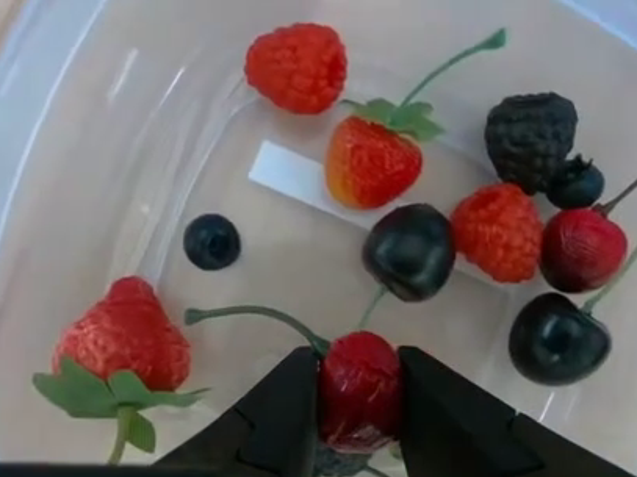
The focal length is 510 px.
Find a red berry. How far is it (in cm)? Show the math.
Location: (296, 58)
Opposite edges: (244, 68), (346, 68)
Apparent size = 346 - 244 = 102 px
Actual size ≈ 2.8 cm
Distance from the camera = focal length × actual size / apparent size = 510 × 2.8 / 102 = 14.0 cm
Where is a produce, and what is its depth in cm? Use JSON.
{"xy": [373, 163], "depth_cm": 13.5}
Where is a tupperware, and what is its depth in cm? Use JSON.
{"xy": [122, 127], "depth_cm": 14.8}
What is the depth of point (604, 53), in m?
0.16
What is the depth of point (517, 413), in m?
0.07
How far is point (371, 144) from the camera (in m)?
0.14
